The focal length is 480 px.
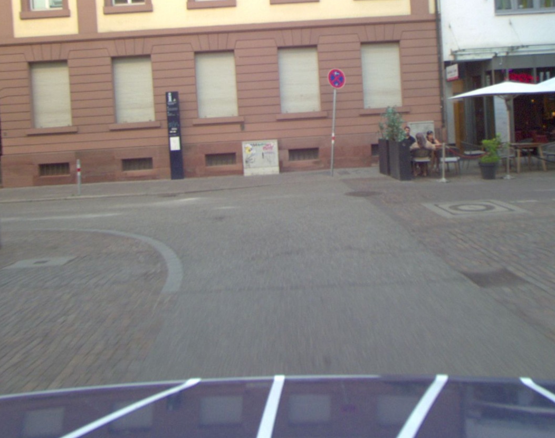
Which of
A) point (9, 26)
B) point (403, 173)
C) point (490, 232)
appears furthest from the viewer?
point (9, 26)

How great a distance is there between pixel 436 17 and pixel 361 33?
2479 millimetres

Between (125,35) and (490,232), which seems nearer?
(490,232)

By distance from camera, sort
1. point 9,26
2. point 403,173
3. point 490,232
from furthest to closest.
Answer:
1. point 9,26
2. point 403,173
3. point 490,232

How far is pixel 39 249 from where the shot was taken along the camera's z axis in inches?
298

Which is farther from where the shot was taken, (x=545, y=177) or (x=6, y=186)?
(x=6, y=186)

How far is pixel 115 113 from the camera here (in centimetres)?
1530

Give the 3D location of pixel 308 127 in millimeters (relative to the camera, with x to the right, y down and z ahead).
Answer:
(964, -2997, 15362)

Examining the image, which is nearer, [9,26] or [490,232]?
[490,232]

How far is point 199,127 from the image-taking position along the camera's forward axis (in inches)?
603

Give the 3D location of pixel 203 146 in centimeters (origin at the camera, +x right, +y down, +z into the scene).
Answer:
(-246, -239, 1541)

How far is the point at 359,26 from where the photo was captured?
14616mm

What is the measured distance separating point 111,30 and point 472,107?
12618 mm

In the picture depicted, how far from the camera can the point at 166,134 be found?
604 inches

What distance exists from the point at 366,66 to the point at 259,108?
385 cm

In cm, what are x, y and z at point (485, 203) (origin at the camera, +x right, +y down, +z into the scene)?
(395, -33, 925)

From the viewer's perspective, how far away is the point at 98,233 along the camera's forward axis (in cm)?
850

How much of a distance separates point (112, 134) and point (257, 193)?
5878mm

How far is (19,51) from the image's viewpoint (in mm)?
14751

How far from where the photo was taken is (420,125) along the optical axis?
50.4 feet

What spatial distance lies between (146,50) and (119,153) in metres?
3.43

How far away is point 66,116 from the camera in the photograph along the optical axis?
15.4 metres

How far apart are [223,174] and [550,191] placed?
9.31m
